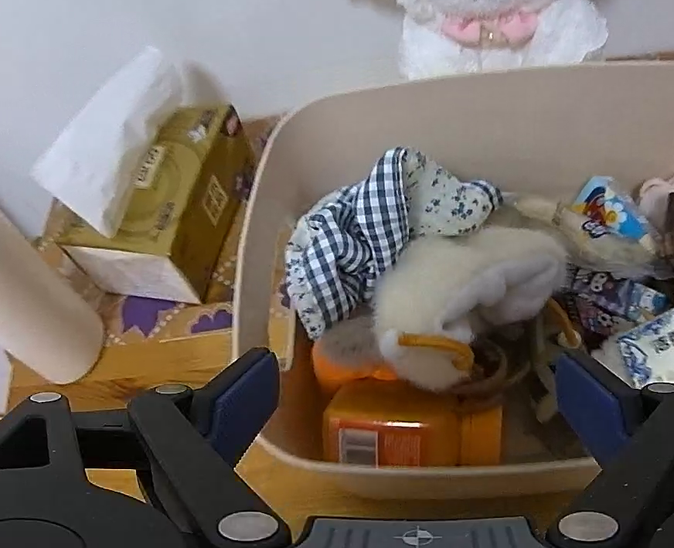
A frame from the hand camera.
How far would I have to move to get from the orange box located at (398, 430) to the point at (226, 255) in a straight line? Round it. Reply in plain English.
Estimated: 22 cm.
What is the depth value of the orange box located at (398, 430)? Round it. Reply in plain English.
Its depth is about 23 cm.
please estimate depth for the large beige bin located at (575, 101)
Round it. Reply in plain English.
29 cm from the camera.
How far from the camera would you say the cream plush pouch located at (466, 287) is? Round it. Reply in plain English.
22 cm.
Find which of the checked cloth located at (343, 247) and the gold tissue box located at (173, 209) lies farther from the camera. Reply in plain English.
The gold tissue box, it's more distant.
